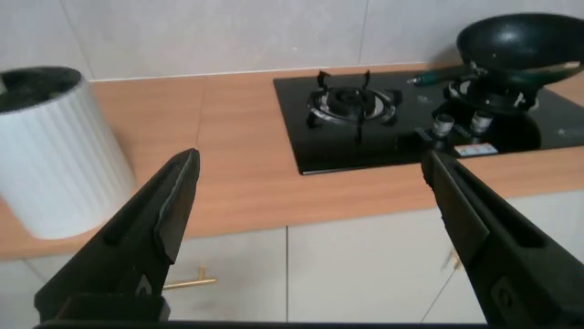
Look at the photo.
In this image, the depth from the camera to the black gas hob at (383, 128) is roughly 66 cm.
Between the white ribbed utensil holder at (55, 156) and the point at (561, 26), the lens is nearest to the white ribbed utensil holder at (55, 156).
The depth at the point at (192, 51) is 85 cm.
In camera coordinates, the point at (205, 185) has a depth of 51 cm.
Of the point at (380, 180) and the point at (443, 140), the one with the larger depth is the point at (443, 140).
